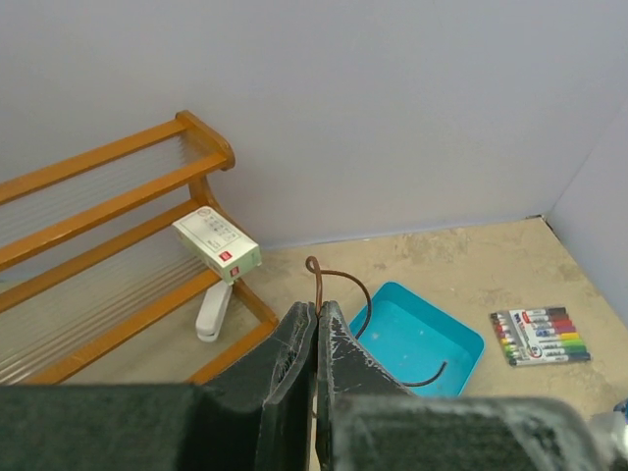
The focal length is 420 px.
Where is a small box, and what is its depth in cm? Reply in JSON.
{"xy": [226, 249], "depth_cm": 52.0}
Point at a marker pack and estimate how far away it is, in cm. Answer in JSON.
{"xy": [538, 336], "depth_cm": 70.3}
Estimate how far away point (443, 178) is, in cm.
76.9
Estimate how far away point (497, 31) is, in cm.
57.7
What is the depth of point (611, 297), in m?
0.81
